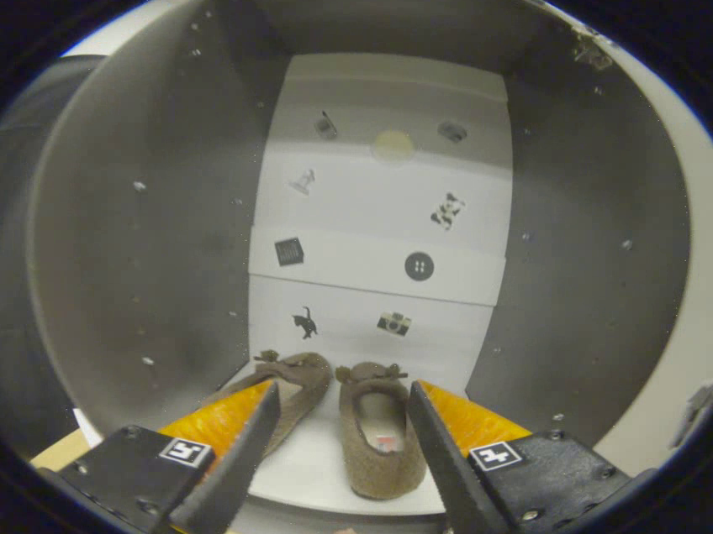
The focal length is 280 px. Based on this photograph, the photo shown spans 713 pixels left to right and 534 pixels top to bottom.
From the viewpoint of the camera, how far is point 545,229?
246 mm

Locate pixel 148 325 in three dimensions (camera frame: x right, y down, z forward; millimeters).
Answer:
(-180, 54, 184)

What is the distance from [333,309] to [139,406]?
11.05 inches

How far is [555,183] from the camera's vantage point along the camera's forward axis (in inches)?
8.72

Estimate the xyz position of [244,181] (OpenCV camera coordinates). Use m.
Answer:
(-0.143, -0.130, 0.322)

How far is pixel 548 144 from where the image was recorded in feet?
0.73

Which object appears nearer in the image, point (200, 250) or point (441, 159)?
point (200, 250)

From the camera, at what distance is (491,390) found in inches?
11.30

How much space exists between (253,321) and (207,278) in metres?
0.14

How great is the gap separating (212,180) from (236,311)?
0.20 metres

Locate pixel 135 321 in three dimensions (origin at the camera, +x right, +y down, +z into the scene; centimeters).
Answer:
(-18.0, 4.7, 16.7)

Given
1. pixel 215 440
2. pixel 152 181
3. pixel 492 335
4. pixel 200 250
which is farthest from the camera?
pixel 492 335

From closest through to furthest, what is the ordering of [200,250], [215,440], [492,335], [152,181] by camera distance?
[215,440]
[152,181]
[200,250]
[492,335]

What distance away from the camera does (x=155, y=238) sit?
18.6cm

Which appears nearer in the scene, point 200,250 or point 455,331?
point 200,250

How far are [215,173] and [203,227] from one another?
7.0cm

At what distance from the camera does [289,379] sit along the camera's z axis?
0.26 metres

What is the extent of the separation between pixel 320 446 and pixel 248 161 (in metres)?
0.41

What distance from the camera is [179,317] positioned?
0.23 metres

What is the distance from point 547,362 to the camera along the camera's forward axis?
0.640 ft

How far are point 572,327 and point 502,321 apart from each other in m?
0.14

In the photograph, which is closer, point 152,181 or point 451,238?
point 152,181

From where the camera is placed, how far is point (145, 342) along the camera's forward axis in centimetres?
17.7
